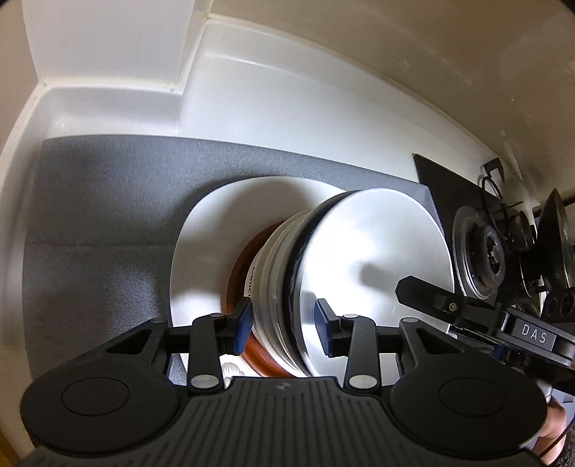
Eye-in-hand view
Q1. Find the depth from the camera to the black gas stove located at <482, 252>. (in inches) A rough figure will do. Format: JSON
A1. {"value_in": 14}

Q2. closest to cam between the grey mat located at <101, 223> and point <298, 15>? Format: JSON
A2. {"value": "grey mat located at <101, 223>"}

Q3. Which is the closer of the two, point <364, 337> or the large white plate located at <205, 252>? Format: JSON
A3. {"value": "point <364, 337>"}

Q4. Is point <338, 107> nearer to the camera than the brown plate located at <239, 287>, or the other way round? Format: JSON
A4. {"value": "brown plate located at <239, 287>"}

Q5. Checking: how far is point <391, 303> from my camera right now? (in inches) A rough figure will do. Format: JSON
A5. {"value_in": 7}

